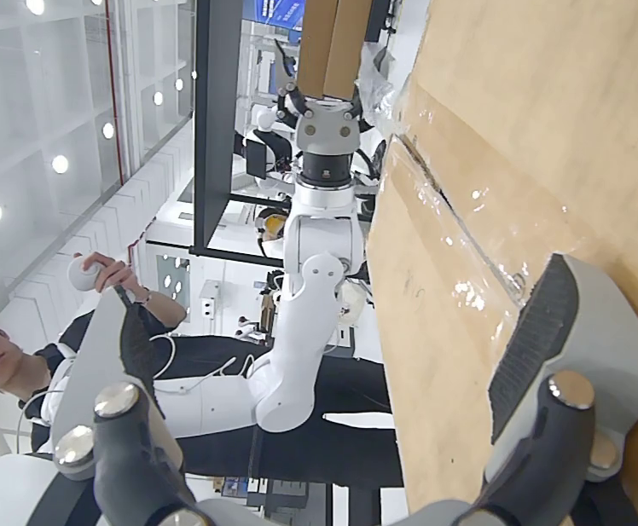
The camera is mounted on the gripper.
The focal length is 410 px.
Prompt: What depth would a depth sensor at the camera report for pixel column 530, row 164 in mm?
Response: About 133 millimetres.

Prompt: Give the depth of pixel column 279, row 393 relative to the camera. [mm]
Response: About 636 millimetres.

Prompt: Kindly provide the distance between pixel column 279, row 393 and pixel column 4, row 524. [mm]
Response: About 335 millimetres.

